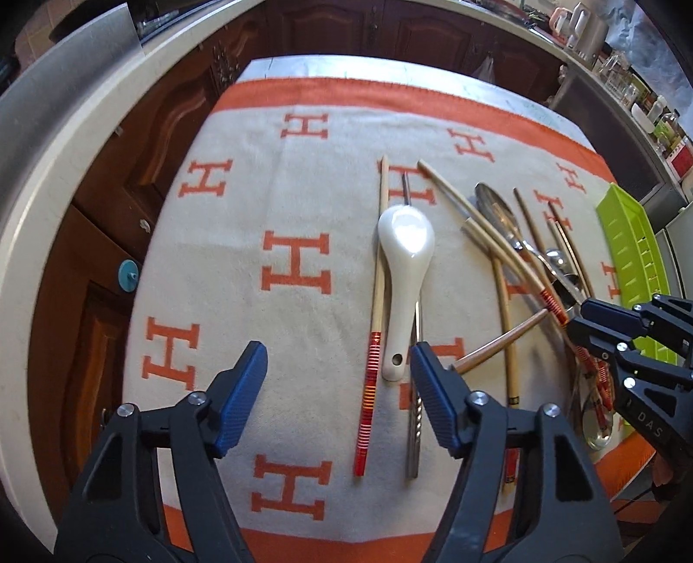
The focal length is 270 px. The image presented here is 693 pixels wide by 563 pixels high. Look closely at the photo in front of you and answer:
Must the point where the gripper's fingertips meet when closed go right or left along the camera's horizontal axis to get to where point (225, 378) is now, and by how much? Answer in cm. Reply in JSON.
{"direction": "left", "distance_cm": 4.2}

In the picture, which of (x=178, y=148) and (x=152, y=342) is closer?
(x=152, y=342)

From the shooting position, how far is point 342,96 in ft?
0.847

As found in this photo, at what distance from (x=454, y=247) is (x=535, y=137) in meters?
0.270

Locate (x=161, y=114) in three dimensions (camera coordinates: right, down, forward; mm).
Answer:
(-235, -209, 249)

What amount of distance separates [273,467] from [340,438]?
45 millimetres

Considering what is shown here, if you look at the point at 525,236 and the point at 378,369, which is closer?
the point at 378,369

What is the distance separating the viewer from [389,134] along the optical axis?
23.2 centimetres

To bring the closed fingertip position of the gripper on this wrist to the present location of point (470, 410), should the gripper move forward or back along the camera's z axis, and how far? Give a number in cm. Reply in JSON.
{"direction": "back", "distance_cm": 5.9}

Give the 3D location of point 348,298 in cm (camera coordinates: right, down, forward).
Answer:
(0.6, 1.6, 16.7)

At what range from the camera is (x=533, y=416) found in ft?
0.212

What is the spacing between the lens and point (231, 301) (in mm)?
163

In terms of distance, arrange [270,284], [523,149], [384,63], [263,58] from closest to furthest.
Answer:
1. [270,284]
2. [523,149]
3. [384,63]
4. [263,58]

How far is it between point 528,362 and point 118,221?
15.85 inches

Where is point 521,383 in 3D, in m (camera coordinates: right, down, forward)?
(0.130, 0.080, 0.146)

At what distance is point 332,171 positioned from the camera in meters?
0.208

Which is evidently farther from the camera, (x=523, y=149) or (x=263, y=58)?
(x=263, y=58)

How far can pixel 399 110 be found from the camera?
252 millimetres

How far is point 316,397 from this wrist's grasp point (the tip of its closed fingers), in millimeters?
42

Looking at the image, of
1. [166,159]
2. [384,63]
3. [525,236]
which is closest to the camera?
[525,236]

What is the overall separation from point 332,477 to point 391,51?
1.008 metres

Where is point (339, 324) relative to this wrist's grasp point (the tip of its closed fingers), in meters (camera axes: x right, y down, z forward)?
(0.000, -0.003, 0.030)

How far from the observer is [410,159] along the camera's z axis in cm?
22.0

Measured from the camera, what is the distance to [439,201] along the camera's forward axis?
0.202 meters

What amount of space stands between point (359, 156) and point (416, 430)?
8.38 inches

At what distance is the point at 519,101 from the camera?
1.040 ft
